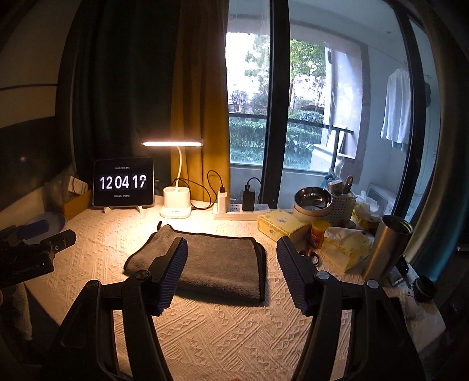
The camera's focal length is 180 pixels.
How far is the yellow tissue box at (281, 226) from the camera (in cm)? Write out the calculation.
Physical size ≈ 14.8 cm
Endpoints: (259, 214), (305, 240)
Apparent size = √((305 - 259)² + (240 - 214)²) = 53 px
Distance from the camera = focal length · physical size / apparent size = 180 · 14.8 / 53 = 50.3 cm
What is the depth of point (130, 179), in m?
0.582
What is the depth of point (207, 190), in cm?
64.4
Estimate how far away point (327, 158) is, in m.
2.172
